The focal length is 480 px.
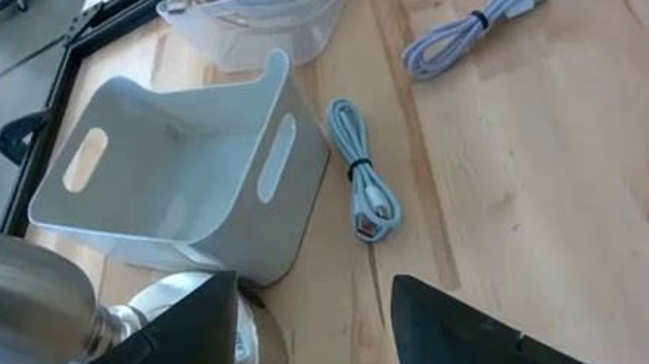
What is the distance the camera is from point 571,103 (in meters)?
0.292

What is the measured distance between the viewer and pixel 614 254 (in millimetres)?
238

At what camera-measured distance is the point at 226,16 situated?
38.0cm

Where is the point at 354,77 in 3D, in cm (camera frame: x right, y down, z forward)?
(2.2, -8.0, 38.0)

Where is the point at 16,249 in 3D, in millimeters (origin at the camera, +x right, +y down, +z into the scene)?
(-125, 27, 180)

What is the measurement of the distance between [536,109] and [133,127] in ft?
1.005

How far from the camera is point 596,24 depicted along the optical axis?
1.041ft

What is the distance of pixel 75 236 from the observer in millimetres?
310

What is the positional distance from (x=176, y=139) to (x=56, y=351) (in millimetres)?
260

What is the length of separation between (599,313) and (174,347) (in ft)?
0.718

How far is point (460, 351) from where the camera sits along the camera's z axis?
2.96 inches

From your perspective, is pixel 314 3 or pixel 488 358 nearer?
pixel 488 358

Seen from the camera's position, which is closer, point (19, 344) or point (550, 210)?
point (19, 344)

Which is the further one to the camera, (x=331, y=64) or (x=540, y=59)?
(x=331, y=64)

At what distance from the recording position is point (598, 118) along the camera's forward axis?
28.1cm

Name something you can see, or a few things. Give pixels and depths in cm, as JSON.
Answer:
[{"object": "white bin", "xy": [188, 176], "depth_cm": 39.5}]

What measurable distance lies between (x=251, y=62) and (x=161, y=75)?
138mm

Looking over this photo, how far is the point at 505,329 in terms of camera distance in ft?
0.263
